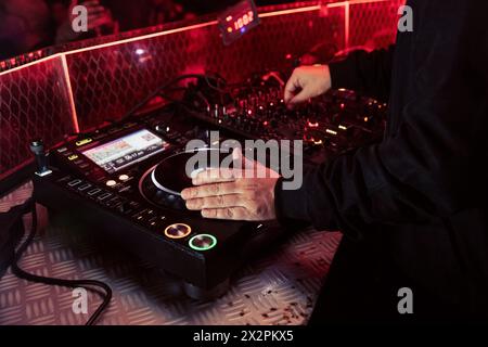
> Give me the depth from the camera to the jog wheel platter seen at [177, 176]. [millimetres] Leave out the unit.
1533
